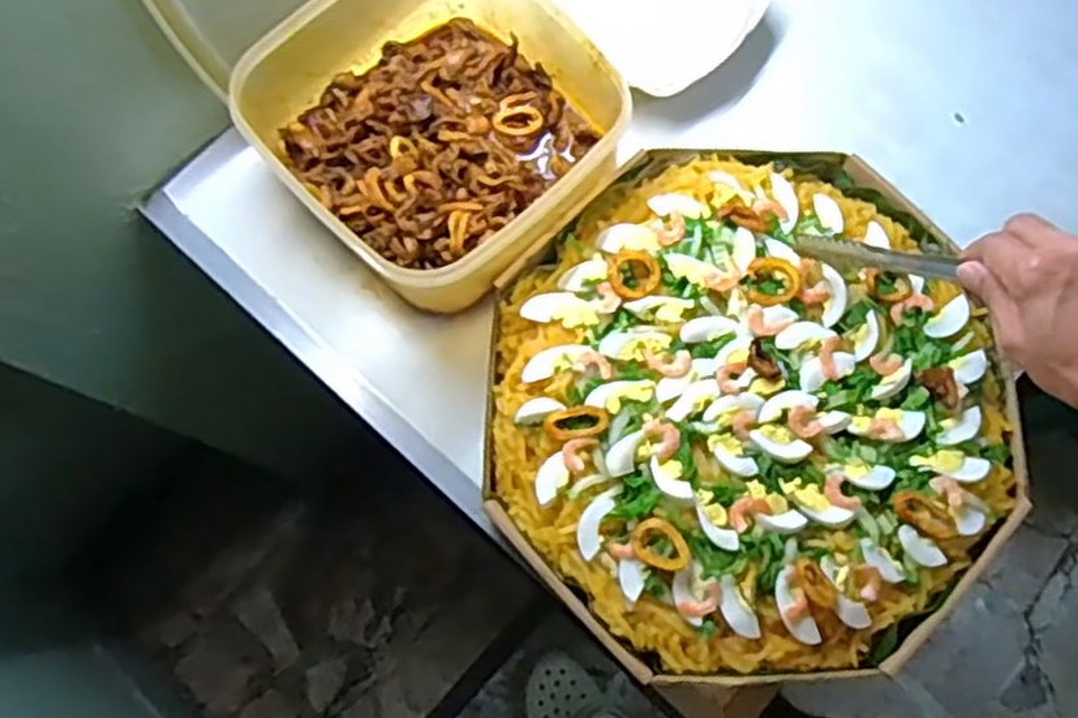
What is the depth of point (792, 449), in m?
0.57
